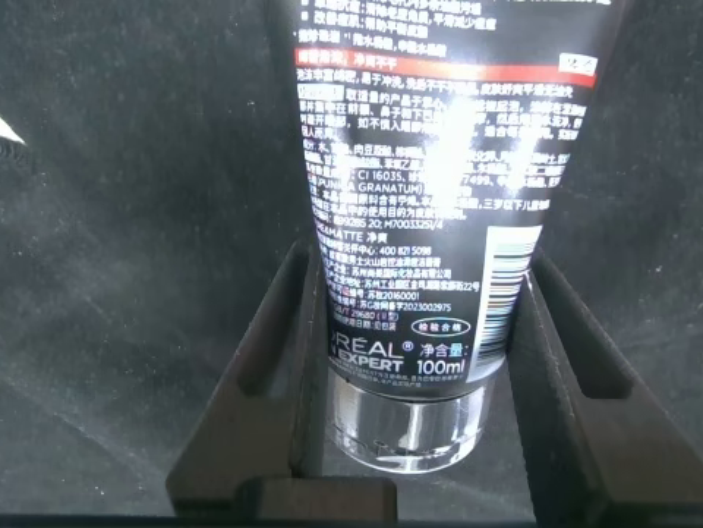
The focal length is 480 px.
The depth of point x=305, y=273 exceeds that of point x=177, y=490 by 1.6 inches.
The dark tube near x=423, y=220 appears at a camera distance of 3.5 inches.
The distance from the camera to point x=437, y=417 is 4.3 inches.
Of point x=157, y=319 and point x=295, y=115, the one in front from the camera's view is point x=295, y=115.
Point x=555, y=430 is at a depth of 3.1 inches.
